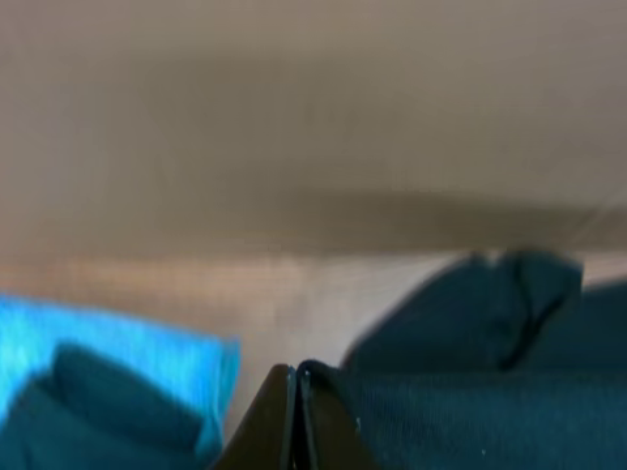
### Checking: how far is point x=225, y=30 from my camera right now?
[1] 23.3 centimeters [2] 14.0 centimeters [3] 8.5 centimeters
[1] 23.3 centimeters

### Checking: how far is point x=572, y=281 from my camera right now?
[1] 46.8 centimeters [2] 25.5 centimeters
[1] 46.8 centimeters

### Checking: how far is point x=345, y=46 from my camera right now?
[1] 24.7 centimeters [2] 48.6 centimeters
[1] 24.7 centimeters

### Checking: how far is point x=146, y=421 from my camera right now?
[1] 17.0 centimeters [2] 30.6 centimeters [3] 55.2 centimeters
[2] 30.6 centimeters

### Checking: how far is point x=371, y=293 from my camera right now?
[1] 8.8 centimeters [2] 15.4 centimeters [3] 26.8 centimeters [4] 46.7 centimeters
[4] 46.7 centimeters

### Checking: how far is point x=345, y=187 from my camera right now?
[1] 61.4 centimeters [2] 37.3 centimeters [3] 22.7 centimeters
[2] 37.3 centimeters

